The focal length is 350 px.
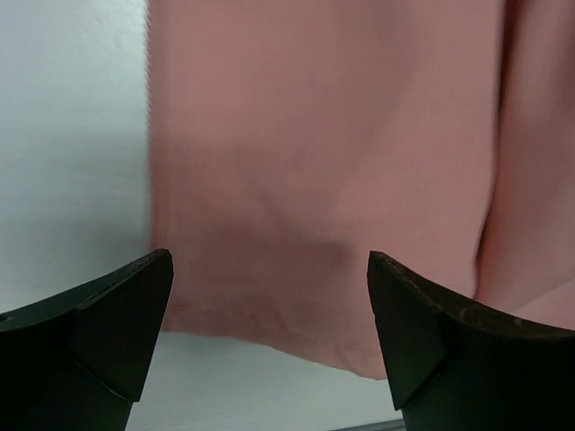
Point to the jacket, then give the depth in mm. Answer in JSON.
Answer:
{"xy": [314, 161], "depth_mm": 184}

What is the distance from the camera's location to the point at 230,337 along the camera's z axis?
0.215m

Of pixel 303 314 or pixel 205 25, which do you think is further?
pixel 303 314

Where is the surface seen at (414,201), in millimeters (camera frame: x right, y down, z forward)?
(73, -10, 205)

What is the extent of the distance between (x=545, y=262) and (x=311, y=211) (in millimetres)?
148

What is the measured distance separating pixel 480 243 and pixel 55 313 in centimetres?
22.5

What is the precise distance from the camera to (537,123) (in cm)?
18.8

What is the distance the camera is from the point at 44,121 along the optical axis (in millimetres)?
158

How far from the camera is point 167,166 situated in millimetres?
173

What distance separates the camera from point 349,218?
20.0cm

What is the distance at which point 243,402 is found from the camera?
0.772 feet

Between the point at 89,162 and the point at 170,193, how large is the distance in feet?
0.131

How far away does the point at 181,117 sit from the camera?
0.165 m

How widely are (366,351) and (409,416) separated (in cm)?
12.9

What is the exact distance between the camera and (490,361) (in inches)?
2.44

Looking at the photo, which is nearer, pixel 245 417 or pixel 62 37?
pixel 62 37

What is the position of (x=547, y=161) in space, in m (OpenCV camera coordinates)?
(0.142, -0.031, 0.194)
